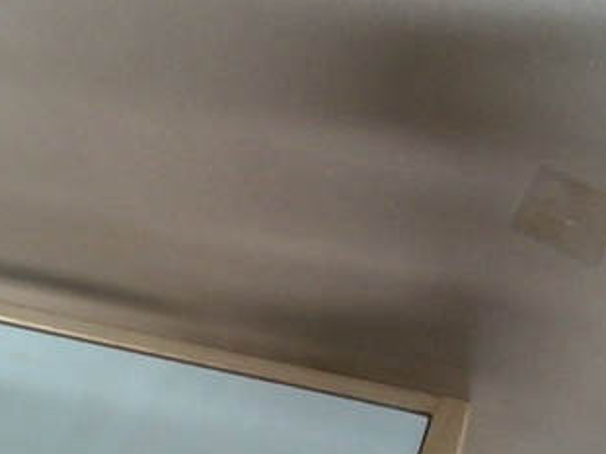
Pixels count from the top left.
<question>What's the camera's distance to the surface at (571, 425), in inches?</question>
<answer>approximately 9.7 inches</answer>
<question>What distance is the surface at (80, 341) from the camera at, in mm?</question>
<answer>approximately 285 millimetres</answer>
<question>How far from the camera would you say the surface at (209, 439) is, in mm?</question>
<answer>approximately 240 millimetres</answer>
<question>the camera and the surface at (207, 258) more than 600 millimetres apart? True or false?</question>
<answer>false</answer>
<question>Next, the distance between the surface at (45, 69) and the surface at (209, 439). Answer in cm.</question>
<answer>approximately 13.7 centimetres</answer>
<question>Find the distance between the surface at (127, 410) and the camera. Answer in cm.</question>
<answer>approximately 25.3 centimetres</answer>
